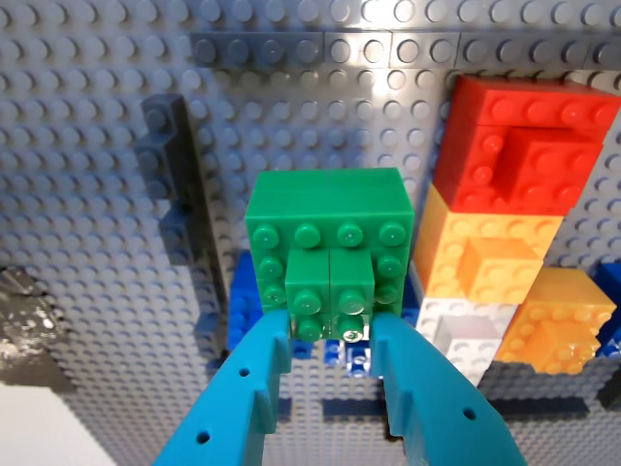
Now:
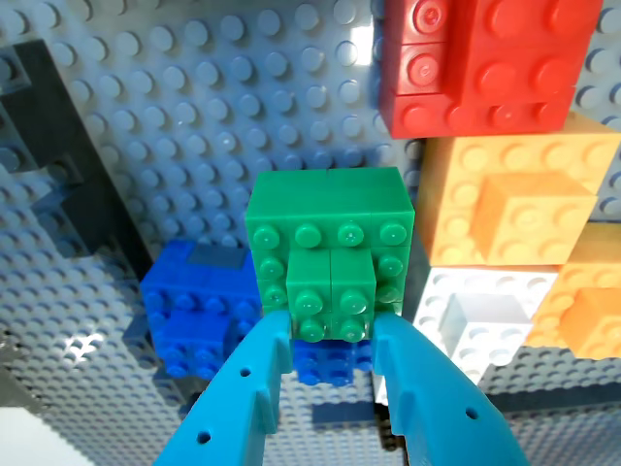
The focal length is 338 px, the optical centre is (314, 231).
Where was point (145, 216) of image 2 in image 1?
[226, 234]
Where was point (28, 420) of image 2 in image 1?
[50, 401]
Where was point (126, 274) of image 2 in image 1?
[206, 278]
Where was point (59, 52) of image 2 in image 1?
[197, 108]
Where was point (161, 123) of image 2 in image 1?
[262, 167]
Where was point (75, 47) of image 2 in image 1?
[209, 105]
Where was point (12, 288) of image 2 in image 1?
[83, 281]
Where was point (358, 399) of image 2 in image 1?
[364, 397]
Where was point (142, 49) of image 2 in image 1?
[262, 114]
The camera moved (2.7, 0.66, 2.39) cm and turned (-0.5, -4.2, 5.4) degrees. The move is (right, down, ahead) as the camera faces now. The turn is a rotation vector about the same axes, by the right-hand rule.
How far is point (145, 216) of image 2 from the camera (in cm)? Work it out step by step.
Same point in image 1: (226, 234)
Lens distortion: small
With the camera's turn undone = (226, 234) rotated by (0.5, 4.2, -5.4) degrees = (253, 238)
Parallax in x = 253 - 145 = 108 px
Pixels from centre = 253 - 314 = -61 px
Depth = (focal length × move right - pixels from centre × move ahead) / parallax = (338 × 2.7 - (-61) × 2.39) / 108 = (912.6 - (-145.79)) / 108 = 1058.39 / 108 = 9.8 cm
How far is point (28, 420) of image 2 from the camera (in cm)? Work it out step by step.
Same point in image 1: (50, 401)
Lens distortion: small
With the camera's turn undone = (50, 401) rotated by (0.5, 4.2, -5.4) degrees = (105, 411)
Parallax in x = 105 - 28 = 77 px
Pixels from centre = 105 - 314 = -209 px
Depth = (focal length × move right - pixels from centre × move ahead) / parallax = (338 × 2.7 - (-209) × 2.39) / 77 = (912.6 - (-499.51)) / 77 = 1412.11 / 77 = 18.3 cm
